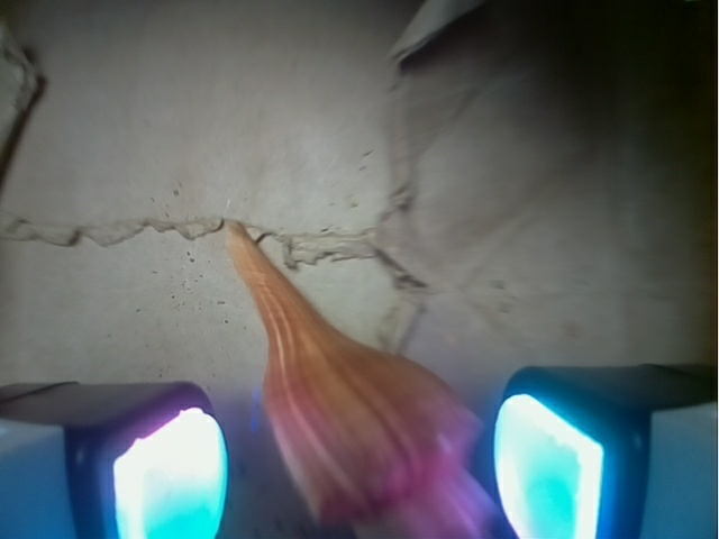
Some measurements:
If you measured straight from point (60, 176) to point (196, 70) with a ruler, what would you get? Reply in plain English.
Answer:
4.4cm or so.
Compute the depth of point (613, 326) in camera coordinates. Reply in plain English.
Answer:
8.5cm from the camera.
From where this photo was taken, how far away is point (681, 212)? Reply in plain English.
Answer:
It's about 8.6cm away.
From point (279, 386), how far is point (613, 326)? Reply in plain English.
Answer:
Roughly 8.0cm.
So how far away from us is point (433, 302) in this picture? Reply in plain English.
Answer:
About 8.6cm.
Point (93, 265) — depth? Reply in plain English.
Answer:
About 8.4cm.
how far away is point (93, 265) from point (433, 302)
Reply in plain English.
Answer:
Straight line: 7.9cm.
